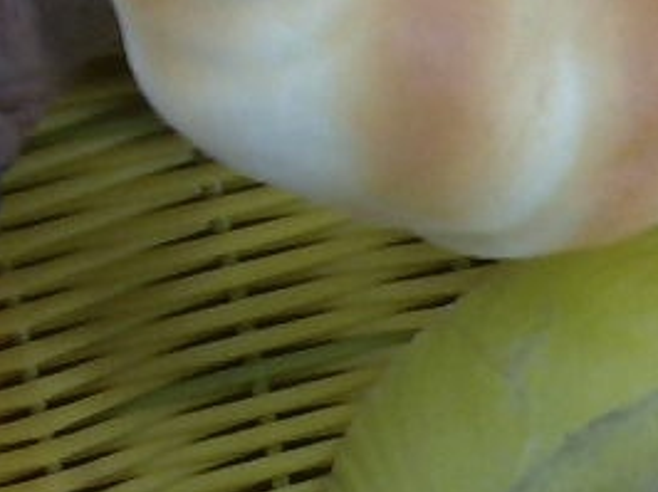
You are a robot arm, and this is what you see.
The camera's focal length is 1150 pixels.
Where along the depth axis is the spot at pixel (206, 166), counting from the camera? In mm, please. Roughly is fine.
approx. 172 millimetres
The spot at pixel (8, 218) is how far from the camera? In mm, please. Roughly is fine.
approx. 170 millimetres
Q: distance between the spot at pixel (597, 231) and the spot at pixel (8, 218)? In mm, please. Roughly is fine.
approx. 85 millimetres
